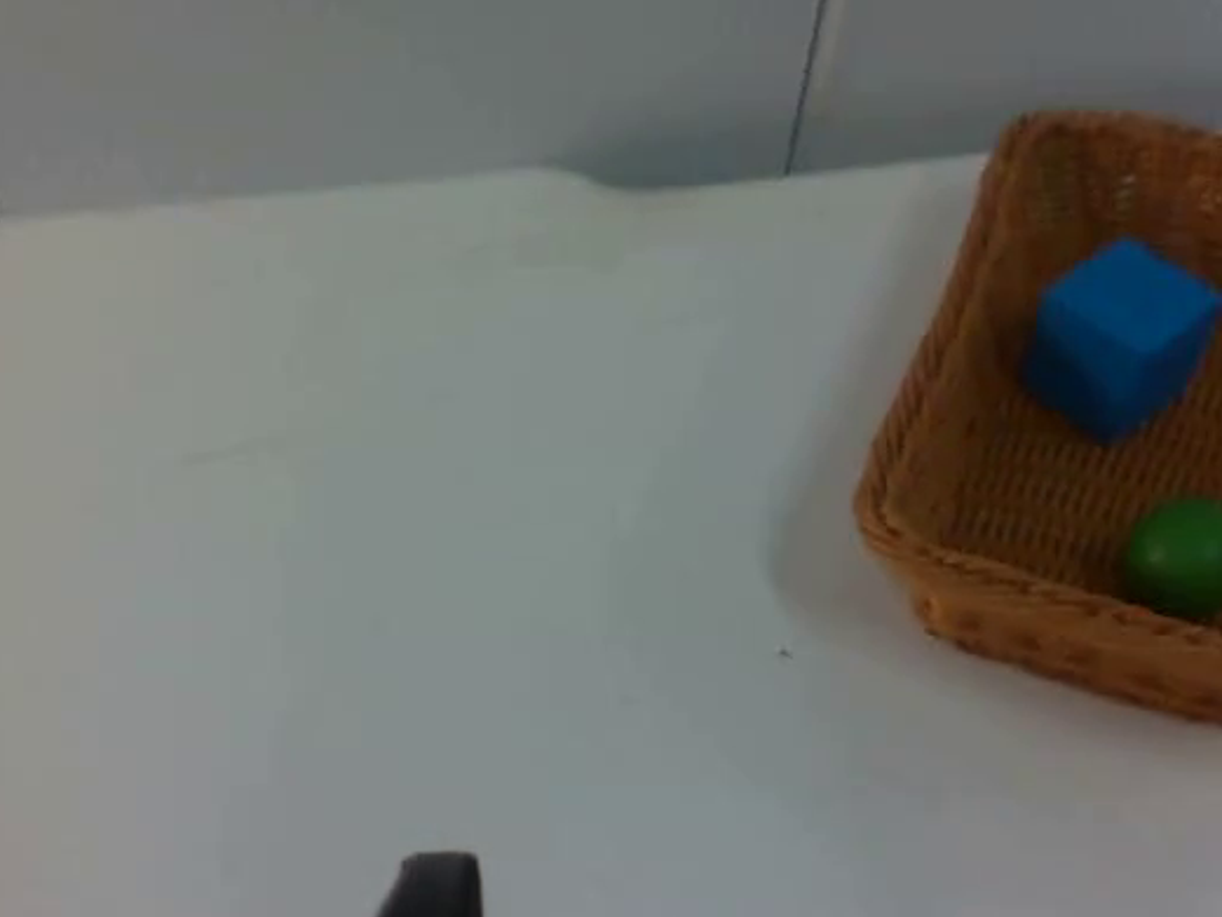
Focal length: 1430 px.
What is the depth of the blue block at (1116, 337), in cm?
55.8
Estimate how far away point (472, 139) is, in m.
0.715
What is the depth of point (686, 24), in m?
0.687
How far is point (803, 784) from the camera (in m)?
0.508
